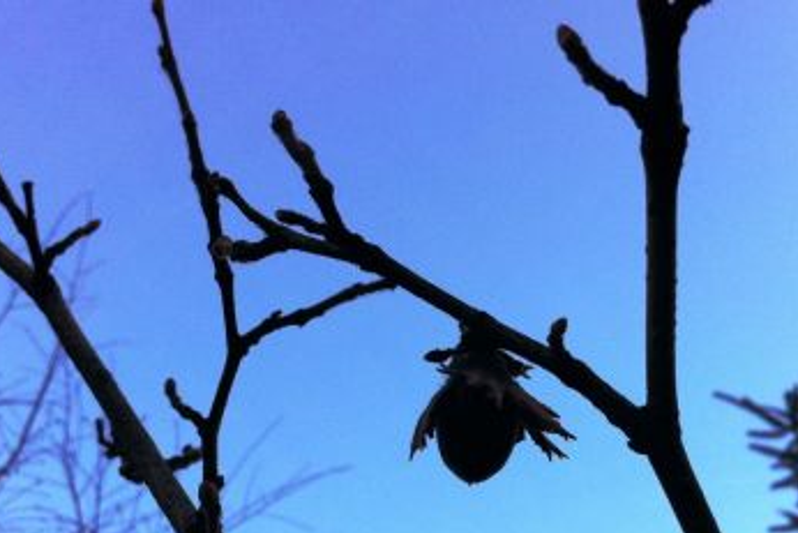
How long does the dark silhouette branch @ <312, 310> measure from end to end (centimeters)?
Maybe 3.4 cm.
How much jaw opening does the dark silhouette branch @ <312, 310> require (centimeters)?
That'd be about 0.3 cm.
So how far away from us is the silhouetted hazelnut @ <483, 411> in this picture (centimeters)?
It's roughly 29.9 cm from the lens.
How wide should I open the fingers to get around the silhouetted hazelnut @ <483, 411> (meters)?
I'd put it at 0.036 m.
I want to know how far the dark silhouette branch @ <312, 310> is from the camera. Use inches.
Around 12.2 in.
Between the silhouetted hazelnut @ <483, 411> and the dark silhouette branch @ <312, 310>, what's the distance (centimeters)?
Best guess: 4.4 cm.
